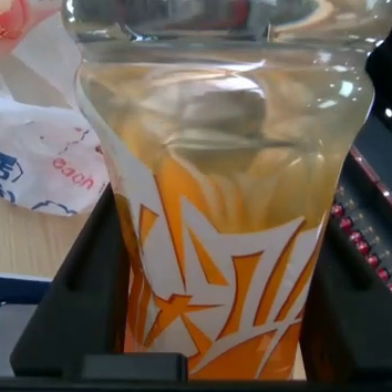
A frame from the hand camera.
How much distance separates the camera from the bottle near (220, 208)? Report lengths in meters.
Answer: 0.073 m
Where along the depth axis is the spot at pixel (4, 109), counting from the camera? Report lengths in meters.
Answer: 0.230 m
Please estimate how far the spot at pixel (197, 298) lies from the bottle near (220, 208). Report lengths in meters.
Answer: 0.023 m
Depth of the spot at pixel (197, 298) from the viewer? Report lengths in meters.
Answer: 0.082 m
